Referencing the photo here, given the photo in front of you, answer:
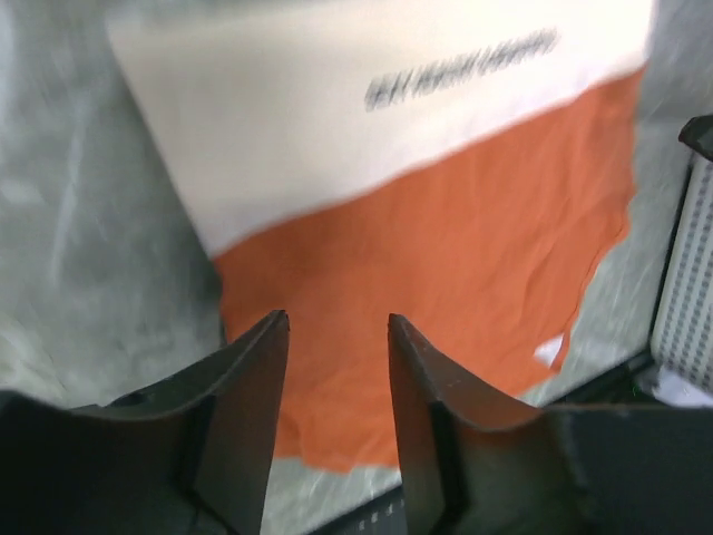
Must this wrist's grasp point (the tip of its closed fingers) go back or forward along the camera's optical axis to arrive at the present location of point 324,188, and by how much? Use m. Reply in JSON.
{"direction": "forward", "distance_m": 0.038}

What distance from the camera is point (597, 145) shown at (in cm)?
29.8

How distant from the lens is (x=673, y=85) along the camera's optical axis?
33.1 cm

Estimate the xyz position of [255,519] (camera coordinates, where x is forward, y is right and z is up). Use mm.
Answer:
(102, -23, -59)

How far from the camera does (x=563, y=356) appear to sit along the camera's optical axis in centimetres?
36.7

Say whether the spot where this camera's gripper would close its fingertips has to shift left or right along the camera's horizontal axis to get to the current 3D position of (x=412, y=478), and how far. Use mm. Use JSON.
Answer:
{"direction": "right", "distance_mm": 17}

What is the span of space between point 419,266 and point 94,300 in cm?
15.2

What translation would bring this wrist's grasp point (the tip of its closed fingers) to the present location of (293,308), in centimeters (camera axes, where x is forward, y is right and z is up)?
(4.9, -2.2, 0.1)

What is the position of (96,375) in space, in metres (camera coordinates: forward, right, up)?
(0.160, -0.096, -0.039)

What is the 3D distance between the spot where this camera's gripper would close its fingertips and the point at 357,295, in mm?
69

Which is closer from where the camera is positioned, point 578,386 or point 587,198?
point 587,198

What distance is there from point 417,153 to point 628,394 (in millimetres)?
440

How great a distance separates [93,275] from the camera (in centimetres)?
14.7

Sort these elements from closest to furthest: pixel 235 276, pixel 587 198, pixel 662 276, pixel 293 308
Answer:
pixel 235 276 < pixel 293 308 < pixel 587 198 < pixel 662 276

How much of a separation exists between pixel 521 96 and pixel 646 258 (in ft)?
0.91

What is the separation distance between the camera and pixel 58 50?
12.2 centimetres

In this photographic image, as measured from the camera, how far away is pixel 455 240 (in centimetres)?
24.4

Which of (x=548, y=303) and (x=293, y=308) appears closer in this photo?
(x=293, y=308)

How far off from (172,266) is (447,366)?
0.369 feet

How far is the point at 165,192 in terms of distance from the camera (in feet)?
0.50

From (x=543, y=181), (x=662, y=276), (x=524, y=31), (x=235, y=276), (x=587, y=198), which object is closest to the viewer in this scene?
(x=235, y=276)

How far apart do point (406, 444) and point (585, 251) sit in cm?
30.1

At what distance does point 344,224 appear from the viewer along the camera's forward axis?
0.654 ft

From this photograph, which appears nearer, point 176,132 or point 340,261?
point 176,132

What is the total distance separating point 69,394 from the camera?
0.514 ft

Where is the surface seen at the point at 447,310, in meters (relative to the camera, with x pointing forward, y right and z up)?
(0.261, 0.055, -0.024)

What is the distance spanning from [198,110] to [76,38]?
0.04 m
